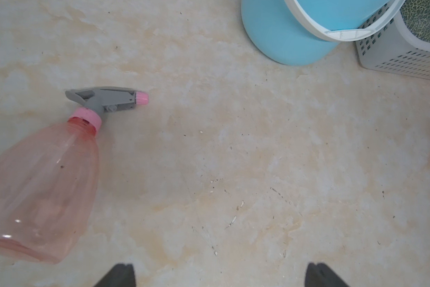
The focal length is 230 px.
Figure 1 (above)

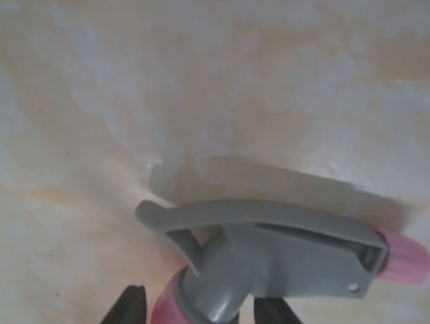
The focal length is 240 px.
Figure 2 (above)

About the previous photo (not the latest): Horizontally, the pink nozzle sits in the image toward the left.
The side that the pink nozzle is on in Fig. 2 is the right.
